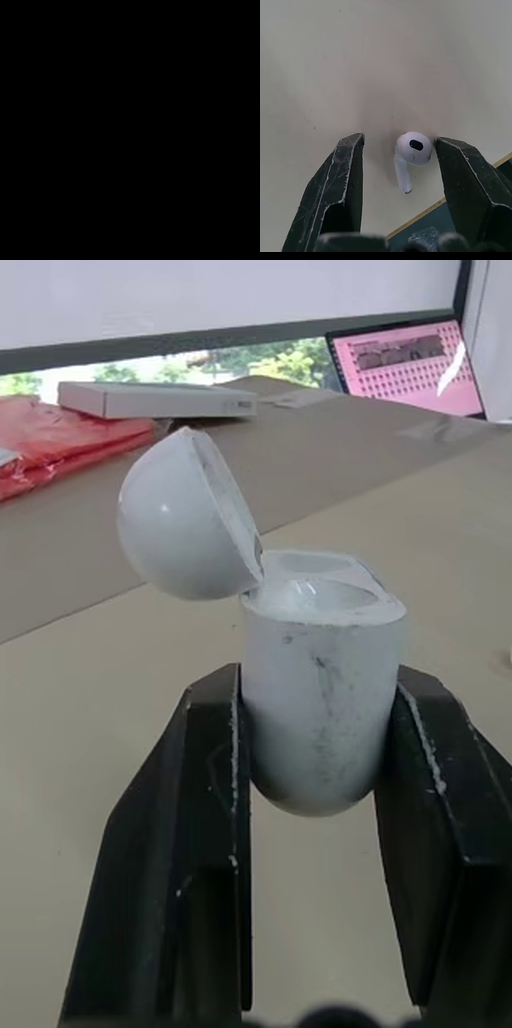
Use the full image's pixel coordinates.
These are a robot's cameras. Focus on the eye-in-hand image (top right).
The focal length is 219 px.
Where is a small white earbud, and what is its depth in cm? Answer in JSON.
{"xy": [412, 148], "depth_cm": 9.7}
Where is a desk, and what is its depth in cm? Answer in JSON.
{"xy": [290, 66], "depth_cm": 10.3}
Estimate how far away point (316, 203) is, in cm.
6.1
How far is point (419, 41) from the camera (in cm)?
10.0
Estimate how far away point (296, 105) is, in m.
0.106
